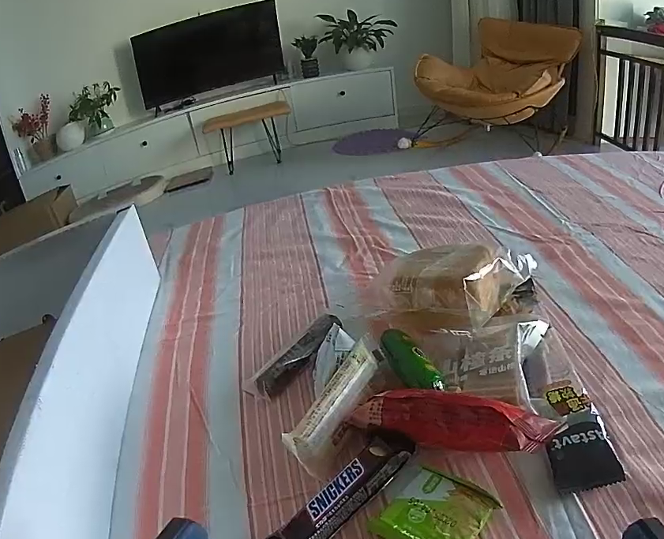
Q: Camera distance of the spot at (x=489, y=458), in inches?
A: The spot at (x=489, y=458) has a depth from the camera of 10.7 in.
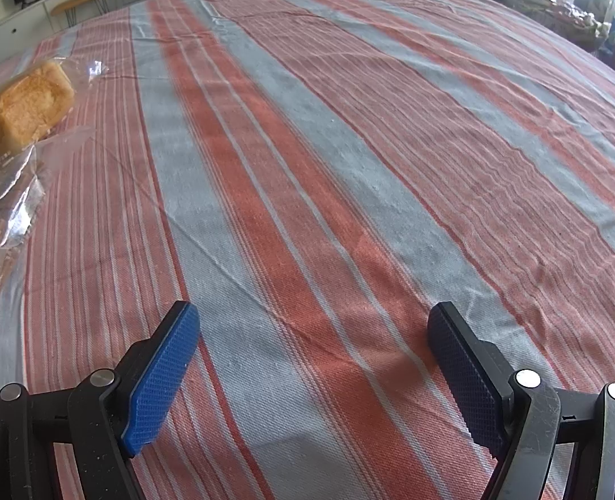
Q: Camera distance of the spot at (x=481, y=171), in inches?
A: The spot at (x=481, y=171) has a depth from the camera of 6.6 in.
